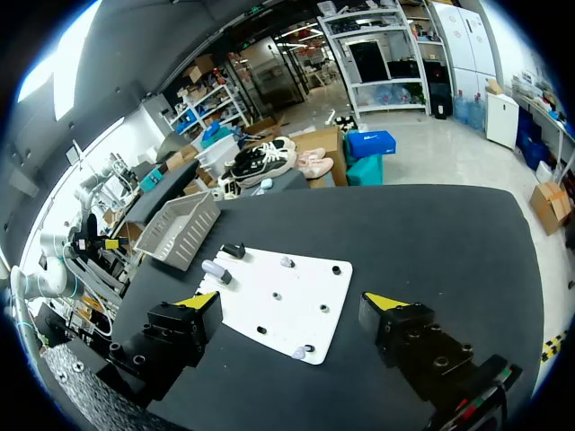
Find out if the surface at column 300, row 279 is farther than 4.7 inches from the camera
Yes.
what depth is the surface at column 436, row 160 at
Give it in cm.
Estimated at 132.7 centimetres.
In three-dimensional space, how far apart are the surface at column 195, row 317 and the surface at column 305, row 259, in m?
Just about 0.255 metres.
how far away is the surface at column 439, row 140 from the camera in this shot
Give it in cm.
It's about 147.6 centimetres away.
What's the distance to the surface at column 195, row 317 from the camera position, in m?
Roughly 0.067 metres.
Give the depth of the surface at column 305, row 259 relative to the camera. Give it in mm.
Depth: 313 millimetres.
